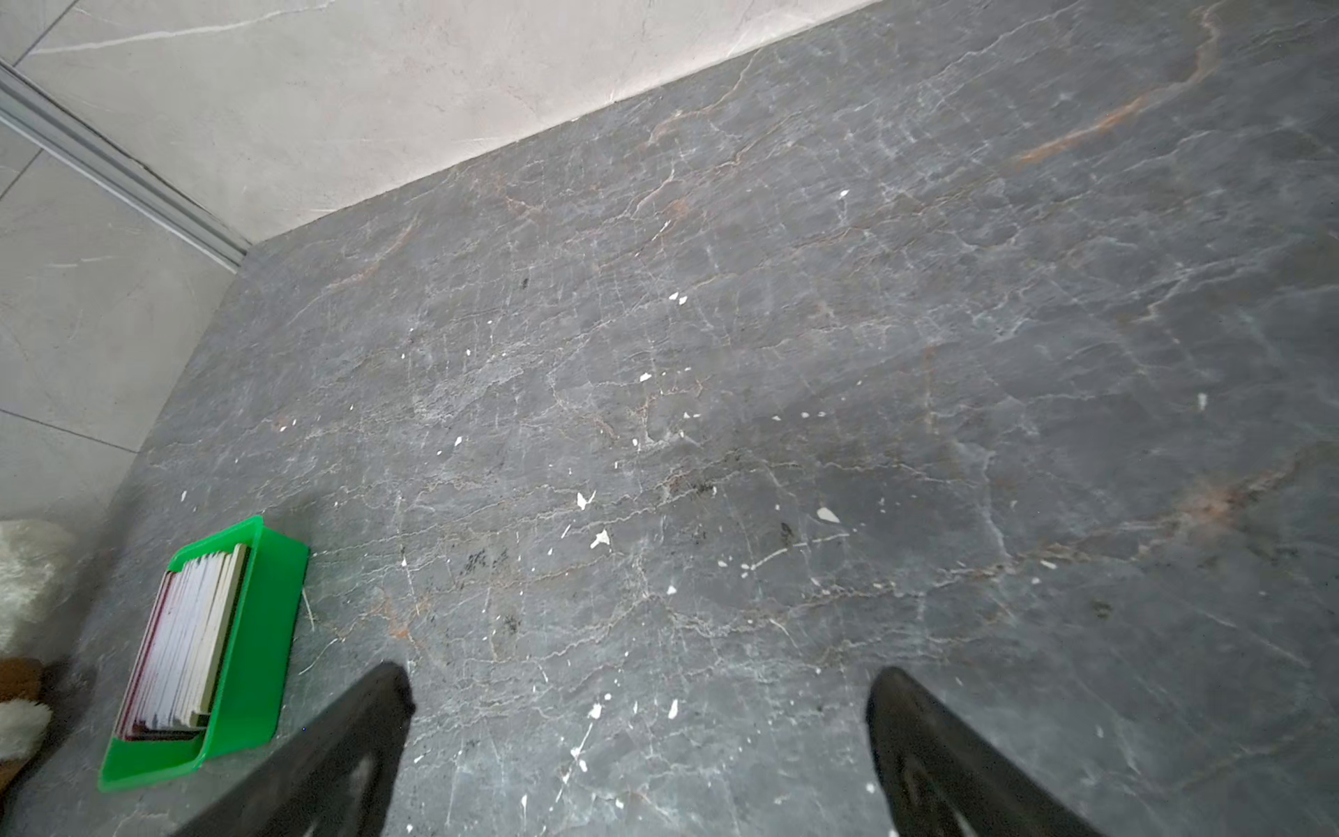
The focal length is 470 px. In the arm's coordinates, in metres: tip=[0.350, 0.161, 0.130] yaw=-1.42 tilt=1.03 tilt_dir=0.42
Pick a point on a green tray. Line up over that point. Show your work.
Green tray: at (248, 699)
Going straight down, the gripper lands at: (752, 693)
Offset right in the picture: about -0.286 m
Offset up in the picture: about -0.001 m
Picture right, in the arm's axes = (cos(yaw), sin(yaw)) = (cos(-1.42), sin(-1.42)) = (0.150, -0.989)
Picture up, in the arm's axes = (-sin(yaw), cos(yaw)) = (0.989, 0.150)
Move = offset right * picture right + offset up * picture up = -0.286 * (0.150, -0.989) + (-0.001) * (0.989, 0.150) = (-0.044, 0.283) m
New position = tip + move = (0.350, 0.161) + (-0.044, 0.283) = (0.306, 0.444) m
Length of the move = sqrt((-0.044)^2 + 0.283^2) = 0.286 m
Lined up before moving (within 0.02 m)? 0.286 >= 0.02, so no
